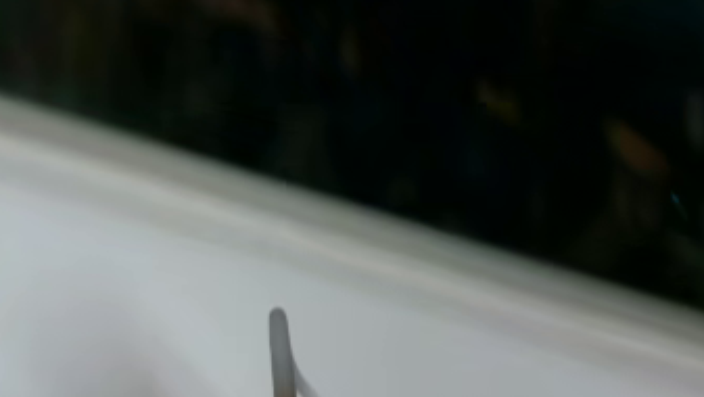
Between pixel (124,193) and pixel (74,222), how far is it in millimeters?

Around 38 mm.

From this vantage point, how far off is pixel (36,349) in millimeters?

436 mm or so.

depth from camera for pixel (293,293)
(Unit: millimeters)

About 417 mm.

